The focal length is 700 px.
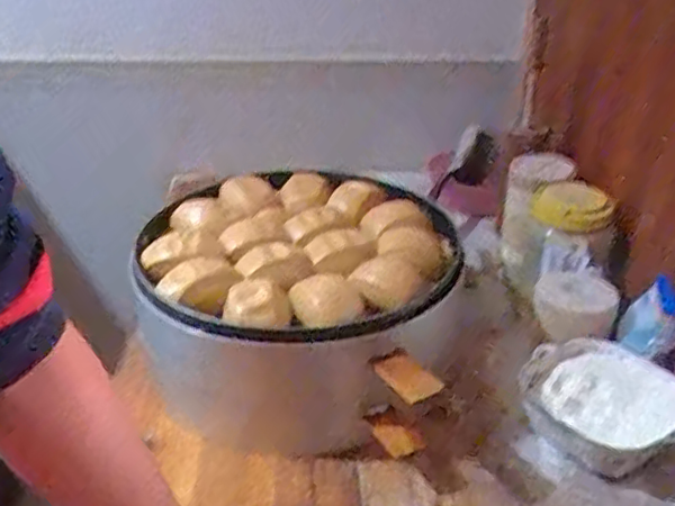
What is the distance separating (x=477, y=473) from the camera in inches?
33.66

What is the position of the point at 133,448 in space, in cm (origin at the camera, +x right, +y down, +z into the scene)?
(-13.7, 13.1, 46.9)

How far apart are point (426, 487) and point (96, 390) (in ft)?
1.617

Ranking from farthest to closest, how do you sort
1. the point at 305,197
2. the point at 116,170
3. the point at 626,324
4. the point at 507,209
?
the point at 116,170
the point at 507,209
the point at 305,197
the point at 626,324

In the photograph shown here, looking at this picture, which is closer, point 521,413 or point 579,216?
point 521,413

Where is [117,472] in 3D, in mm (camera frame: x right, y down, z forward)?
(-147, 147, 467)

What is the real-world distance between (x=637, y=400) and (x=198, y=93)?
42.52 inches

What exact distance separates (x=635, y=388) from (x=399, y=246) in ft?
1.191

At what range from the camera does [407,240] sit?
100.6 centimetres

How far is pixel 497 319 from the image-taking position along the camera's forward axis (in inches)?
44.47

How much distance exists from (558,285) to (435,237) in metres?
0.206

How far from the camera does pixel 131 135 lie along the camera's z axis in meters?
1.546

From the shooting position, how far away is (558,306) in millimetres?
1061

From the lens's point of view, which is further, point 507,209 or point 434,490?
point 507,209

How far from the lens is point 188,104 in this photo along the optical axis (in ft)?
5.004

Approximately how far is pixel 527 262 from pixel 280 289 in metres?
0.503

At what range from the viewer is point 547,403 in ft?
2.907

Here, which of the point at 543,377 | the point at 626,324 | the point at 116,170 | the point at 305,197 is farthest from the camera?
the point at 116,170

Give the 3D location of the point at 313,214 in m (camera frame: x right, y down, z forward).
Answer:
(-0.036, -0.058, 1.050)

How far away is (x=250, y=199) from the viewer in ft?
3.655

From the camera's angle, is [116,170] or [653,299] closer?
[653,299]

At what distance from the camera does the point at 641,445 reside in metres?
0.793

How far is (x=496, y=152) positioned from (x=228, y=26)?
23.28 inches
